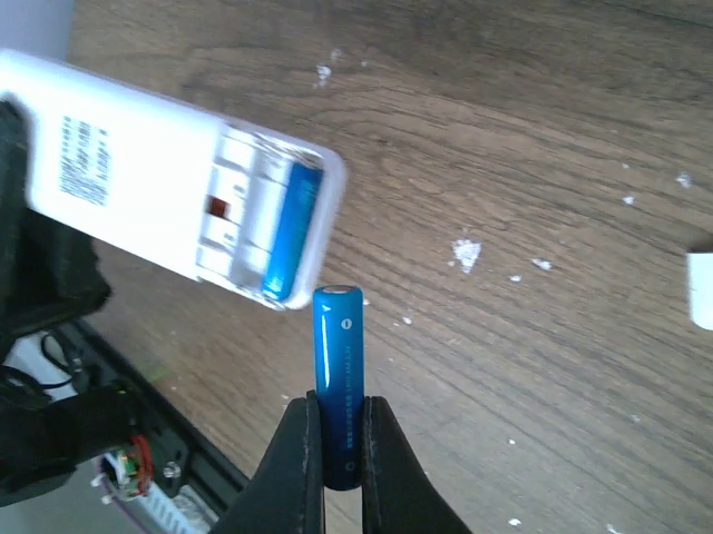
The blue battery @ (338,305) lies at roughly 8.4 cm from the camera.
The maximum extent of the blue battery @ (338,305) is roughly 4.2 cm.
